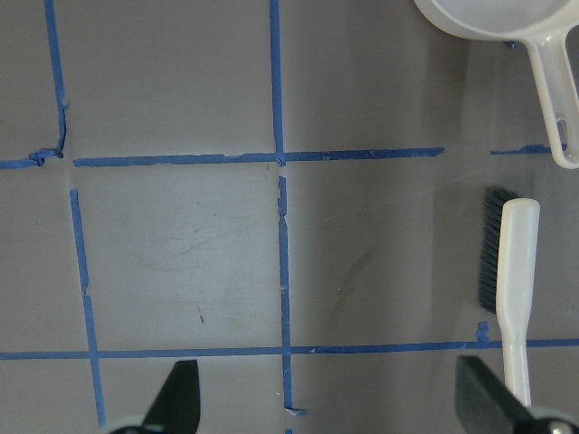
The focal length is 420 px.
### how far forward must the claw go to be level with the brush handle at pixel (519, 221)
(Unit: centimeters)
About 28.1 centimetres

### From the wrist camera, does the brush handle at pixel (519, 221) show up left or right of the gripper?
Right

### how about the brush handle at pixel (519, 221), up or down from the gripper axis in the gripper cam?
Up

